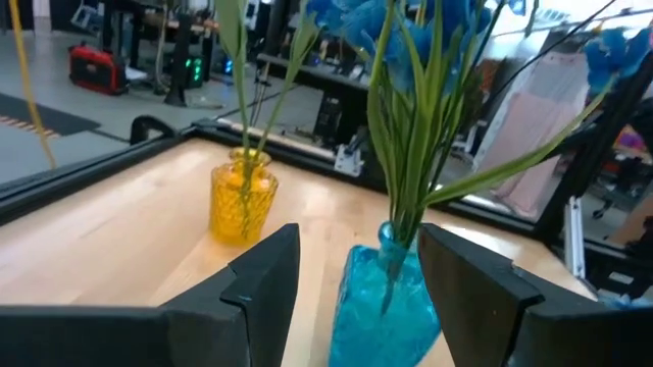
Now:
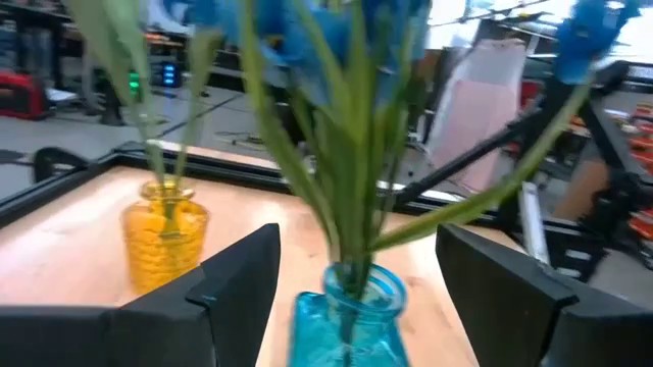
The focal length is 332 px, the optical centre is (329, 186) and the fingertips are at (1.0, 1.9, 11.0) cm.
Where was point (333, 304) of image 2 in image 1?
[384, 250]
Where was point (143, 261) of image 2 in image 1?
[223, 212]
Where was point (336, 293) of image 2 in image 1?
[388, 241]
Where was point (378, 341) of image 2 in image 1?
[417, 283]
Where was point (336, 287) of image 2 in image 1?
[388, 237]
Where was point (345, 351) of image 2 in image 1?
[389, 288]
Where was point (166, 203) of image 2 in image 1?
[247, 166]
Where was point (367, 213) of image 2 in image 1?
[425, 175]
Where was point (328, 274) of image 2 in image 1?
[383, 227]
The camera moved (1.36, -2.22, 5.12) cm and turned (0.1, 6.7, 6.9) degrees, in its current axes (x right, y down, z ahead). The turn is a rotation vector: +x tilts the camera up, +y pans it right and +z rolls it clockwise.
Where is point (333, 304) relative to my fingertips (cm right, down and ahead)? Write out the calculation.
Match in image 1: (384, 250)
Lens distortion: small
Corrected for the turn = (384, 250) rotated by (-0.1, -6.7, -6.9) degrees = (352, 245)
Shift in y = 245 − 304 = -59 px
Pixels from centre = 245 − 186 = 59 px
Depth = (focal length × move down − pixels from centre × move ahead) / shift = (332 × (-2.22) − 59 × 5.12) / (-59) = (-737.04 − 302.08) / (-59) = -1039.12 / (-59) = 17.6 cm
Right of the camera = (x − centre x) × depth / focal length = (333 − 329) × 17.6 / 332 = 0.2 cm
Down from the camera = (y − centre y) × depth / focal length = (304 − 186) × 17.6 / 332 = 6.3 cm
Offset = (right, down, depth) − fingertips = (0.2, 6.3, 17.6) − (1.0, 1.9, 11.0) = (-0.8, 4.4, 6.6) cm
Would closing now pinch that exact spot? no
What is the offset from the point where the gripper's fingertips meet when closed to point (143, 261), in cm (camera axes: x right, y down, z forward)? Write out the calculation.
Match in image 1: (223, 212)
Lens distortion: small
Corrected for the turn = (223, 212) rotated by (-0.1, -6.7, -6.9) degrees = (183, 229)
Shift in x = 183 − 143 = 40 px
Pixels from centre = 183 − 329 = -146 px
Depth = (focal length × move right − pixels from centre × move ahead) / shift = (332 × 1.36 − (-146) × 5.12) / 40 = (451.52 − (-747.52)) / 40 = 1199.04 / 40 = 30.0 cm
Right of the camera ≈ -17.0 cm
Down from the camera ≈ 6.8 cm
Offset = (right, down, depth) − fingertips = (-17.0, 6.8, 30.0) − (1.0, 1.9, 11.0) = (-18.0, 4.9, 19.0) cm
Would closing now pinch that exact spot? no
